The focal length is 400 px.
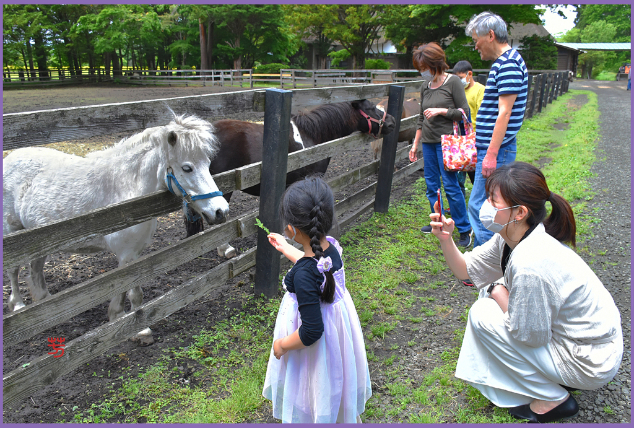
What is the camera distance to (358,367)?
1.98m

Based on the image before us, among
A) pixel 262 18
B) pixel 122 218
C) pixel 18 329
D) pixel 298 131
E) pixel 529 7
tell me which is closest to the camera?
pixel 18 329

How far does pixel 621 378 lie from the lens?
2580mm

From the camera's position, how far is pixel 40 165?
2982mm

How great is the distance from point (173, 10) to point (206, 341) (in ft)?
131

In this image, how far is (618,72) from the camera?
168ft

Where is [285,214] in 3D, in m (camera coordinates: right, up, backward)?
(-0.14, 0.00, -1.75)

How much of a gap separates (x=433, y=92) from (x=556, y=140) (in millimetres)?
7864

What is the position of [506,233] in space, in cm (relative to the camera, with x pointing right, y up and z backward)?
(103, -10, -216)

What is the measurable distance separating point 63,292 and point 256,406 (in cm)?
125

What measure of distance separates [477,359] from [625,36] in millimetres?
87755

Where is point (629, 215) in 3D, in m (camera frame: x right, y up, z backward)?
(4.24, -0.03, -5.38)

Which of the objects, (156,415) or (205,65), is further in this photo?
(205,65)

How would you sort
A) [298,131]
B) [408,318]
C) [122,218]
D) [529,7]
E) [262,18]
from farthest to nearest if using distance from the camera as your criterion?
[262,18] → [529,7] → [298,131] → [408,318] → [122,218]

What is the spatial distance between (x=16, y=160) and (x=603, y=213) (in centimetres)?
669

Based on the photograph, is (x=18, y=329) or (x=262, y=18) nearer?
(x=18, y=329)

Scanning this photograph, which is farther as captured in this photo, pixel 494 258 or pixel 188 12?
pixel 188 12

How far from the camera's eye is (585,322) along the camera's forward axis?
202 cm

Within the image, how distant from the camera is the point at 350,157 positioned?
8.48 m

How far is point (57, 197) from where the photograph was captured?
2861 millimetres

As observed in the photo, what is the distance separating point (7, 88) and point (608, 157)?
30.7m

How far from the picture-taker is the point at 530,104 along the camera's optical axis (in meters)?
13.7

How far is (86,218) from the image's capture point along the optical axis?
2.19 metres
